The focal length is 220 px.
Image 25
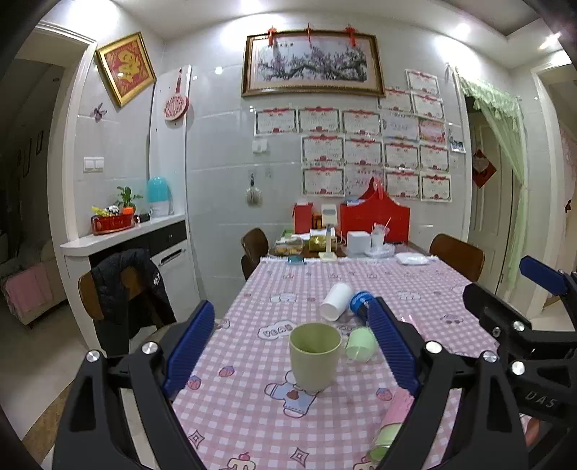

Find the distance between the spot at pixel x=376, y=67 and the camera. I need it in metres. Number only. 1.12
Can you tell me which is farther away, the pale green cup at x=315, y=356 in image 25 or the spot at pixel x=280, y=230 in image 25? spot at pixel x=280, y=230 in image 25
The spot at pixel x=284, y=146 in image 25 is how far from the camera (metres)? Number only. 1.35
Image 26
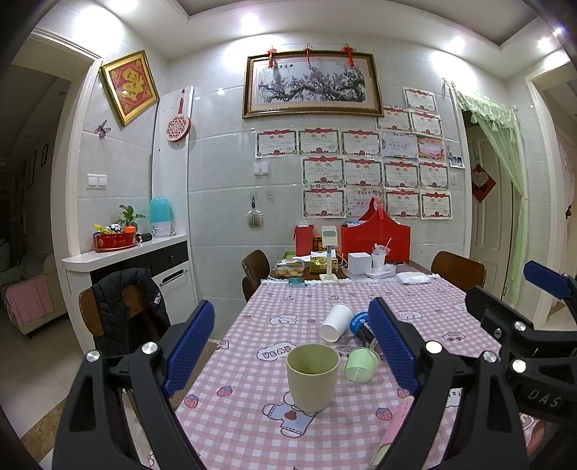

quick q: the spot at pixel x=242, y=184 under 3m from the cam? yes
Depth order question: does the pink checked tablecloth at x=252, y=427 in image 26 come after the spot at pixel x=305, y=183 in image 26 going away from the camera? no
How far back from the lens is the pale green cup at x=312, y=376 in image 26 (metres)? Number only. 0.26
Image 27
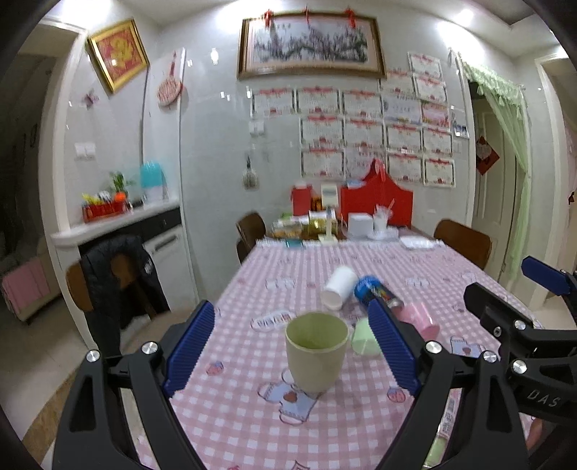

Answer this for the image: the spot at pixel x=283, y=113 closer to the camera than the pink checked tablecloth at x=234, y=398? no
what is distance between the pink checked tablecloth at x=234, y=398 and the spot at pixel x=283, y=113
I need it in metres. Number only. 1.40
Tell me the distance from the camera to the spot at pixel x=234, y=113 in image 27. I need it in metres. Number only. 1.24
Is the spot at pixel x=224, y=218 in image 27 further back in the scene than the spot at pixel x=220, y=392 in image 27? yes
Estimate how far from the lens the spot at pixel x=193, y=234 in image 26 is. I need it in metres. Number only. 1.53
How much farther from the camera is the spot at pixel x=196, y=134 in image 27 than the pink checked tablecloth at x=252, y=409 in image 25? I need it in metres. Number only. 1.02
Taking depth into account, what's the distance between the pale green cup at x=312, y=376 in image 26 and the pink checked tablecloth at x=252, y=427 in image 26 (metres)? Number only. 0.14
